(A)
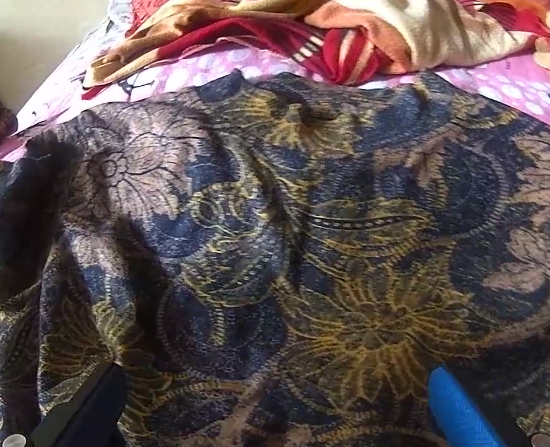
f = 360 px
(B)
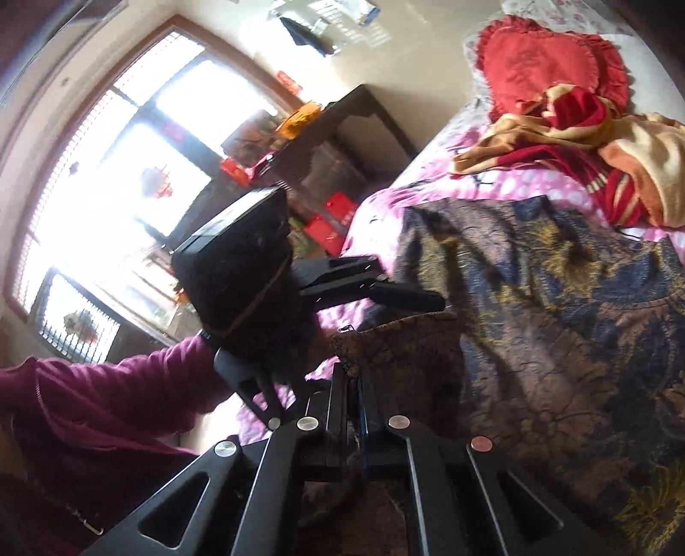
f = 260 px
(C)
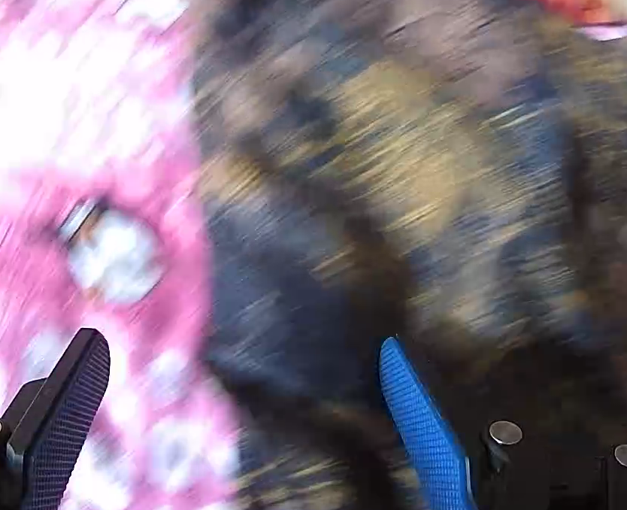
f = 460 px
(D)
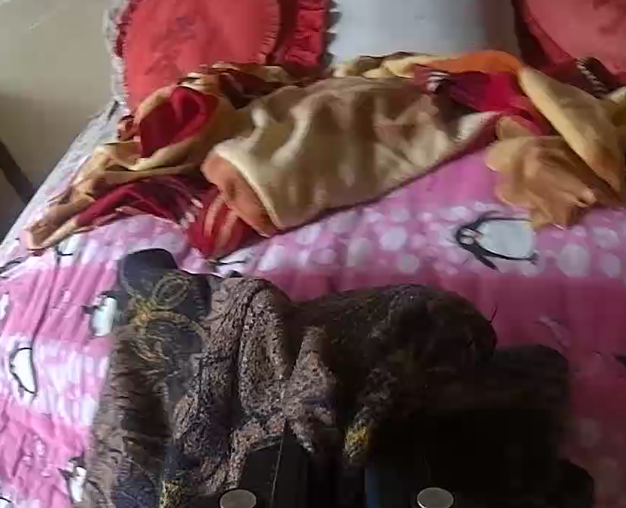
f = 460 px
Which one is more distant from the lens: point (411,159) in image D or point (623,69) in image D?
point (623,69) in image D
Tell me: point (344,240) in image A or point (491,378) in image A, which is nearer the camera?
point (491,378) in image A
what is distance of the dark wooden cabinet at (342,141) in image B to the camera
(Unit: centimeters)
204
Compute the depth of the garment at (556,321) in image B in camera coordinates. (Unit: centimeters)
15
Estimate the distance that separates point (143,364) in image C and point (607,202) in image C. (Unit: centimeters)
19
